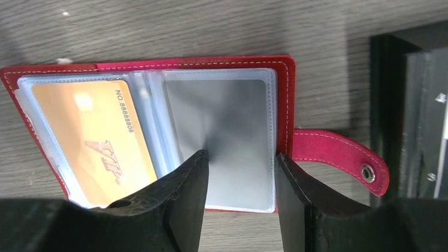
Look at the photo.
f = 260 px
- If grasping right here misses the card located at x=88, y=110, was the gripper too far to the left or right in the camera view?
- Right
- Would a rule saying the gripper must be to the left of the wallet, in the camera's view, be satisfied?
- No
